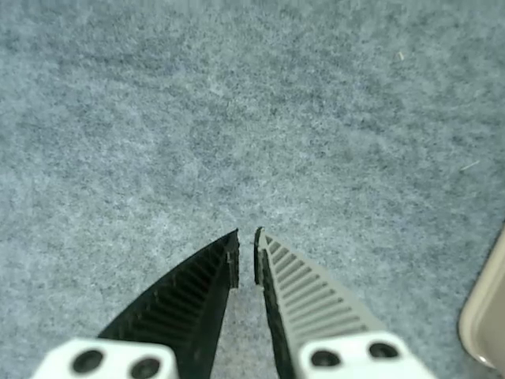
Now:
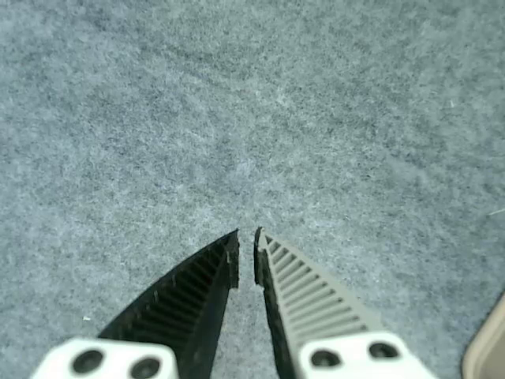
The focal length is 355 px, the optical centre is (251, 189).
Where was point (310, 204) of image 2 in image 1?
[267, 192]
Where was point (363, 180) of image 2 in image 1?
[318, 157]
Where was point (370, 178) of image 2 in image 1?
[325, 154]
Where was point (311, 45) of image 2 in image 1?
[234, 22]
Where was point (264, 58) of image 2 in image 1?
[187, 46]
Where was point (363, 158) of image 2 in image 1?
[314, 134]
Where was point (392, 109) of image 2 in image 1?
[336, 74]
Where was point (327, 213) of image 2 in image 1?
[287, 199]
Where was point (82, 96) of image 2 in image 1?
[10, 125]
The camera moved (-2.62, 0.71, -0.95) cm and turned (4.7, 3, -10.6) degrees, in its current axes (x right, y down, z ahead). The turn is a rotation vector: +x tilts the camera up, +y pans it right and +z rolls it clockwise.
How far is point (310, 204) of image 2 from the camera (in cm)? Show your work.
Same point in image 1: (267, 192)
Lens distortion: small
Corrected for the turn = (267, 192) rotated by (-4.7, -3, 10.6) degrees = (245, 222)
Disparity in x = 245 − 310 = -65 px
Pixels from centre = 245 − 251 = -6 px
Depth = (focal length × move right − pixels from centre × move ahead) / disparity = (355 × (-2.62) − (-6) × (-0.95)) / (-65) = (-930.1 − 5.7) / (-65) = -935.8 / (-65) = 14.4 cm
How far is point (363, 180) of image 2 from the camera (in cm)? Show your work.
Same point in image 1: (318, 157)
Lens distortion: small
Corrected for the turn = (318, 157) rotated by (-4.7, -3, 10.6) degrees = (301, 197)
Disparity in x = 301 − 363 = -62 px
Pixels from centre = 301 − 251 = 50 px
Depth = (focal length × move right − pixels from centre × move ahead) / disparity = (355 × (-2.62) − 50 × (-0.95)) / (-62) = (-930.1 − (-47.5)) / (-62) = -882.6 / (-62) = 14.2 cm
